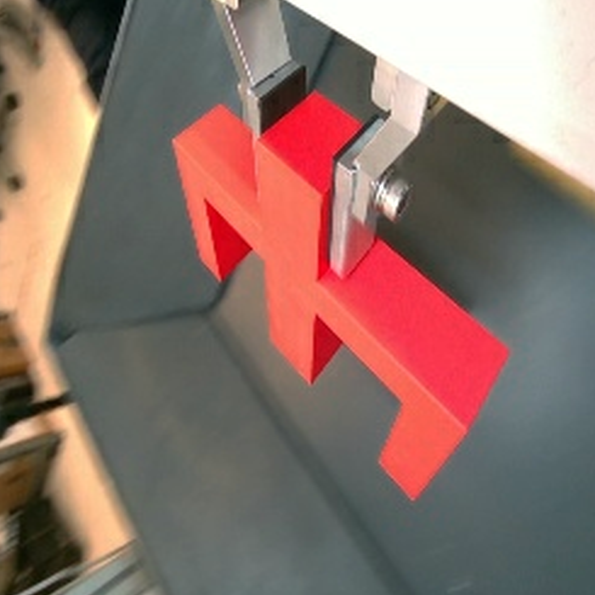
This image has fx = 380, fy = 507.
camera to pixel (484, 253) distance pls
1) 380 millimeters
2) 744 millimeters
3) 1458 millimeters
1
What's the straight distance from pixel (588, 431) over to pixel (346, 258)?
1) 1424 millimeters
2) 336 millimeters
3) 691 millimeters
2
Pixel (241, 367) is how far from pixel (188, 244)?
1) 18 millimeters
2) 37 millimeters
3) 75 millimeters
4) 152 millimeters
4
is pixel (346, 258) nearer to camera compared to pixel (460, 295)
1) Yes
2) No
1
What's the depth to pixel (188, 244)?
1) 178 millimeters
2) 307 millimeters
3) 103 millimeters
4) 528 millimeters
4
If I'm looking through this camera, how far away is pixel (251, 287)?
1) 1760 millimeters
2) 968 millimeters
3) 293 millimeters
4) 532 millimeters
4
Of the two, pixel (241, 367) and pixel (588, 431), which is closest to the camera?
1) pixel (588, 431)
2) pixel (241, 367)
1
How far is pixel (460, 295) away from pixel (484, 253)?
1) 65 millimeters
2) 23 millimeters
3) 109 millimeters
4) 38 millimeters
4
